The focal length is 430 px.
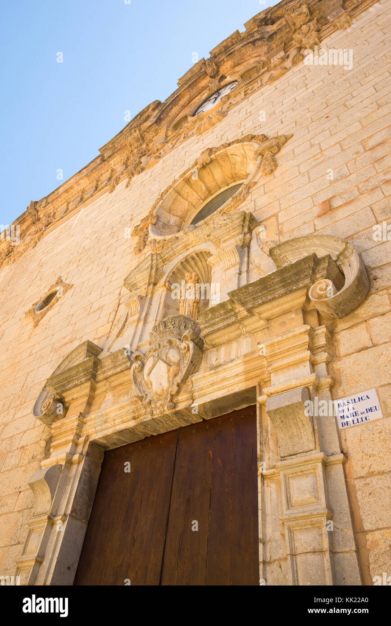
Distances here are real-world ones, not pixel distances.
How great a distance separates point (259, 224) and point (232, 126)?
13.0 feet

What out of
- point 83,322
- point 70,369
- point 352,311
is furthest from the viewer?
point 83,322

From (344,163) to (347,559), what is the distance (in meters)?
4.04

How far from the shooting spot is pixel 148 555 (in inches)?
148

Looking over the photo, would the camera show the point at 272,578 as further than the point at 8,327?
No

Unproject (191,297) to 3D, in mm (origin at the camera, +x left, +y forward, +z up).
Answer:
(57, 5727, 211)

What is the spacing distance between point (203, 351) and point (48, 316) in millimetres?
4620

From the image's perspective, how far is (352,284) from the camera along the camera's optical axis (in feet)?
11.0

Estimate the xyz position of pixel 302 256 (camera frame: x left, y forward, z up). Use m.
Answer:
(-1.04, 4.22, 0.55)

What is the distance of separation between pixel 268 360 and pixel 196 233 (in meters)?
3.01

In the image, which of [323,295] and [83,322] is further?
[83,322]

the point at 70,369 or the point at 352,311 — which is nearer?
the point at 352,311

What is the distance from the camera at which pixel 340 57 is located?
22.8 ft

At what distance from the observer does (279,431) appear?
312cm

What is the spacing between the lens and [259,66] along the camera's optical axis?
9312 millimetres

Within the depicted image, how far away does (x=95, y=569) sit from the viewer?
4.05 meters

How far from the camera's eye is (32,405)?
6.19m

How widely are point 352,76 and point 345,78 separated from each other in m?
0.13

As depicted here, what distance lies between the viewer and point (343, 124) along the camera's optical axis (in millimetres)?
5484

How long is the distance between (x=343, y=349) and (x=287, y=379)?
50 cm

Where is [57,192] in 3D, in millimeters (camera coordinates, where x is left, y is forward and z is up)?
(4315, 13578, 3764)

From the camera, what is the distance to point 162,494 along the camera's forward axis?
13.3 ft

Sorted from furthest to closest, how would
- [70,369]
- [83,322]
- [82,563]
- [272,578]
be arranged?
[83,322] > [70,369] > [82,563] > [272,578]
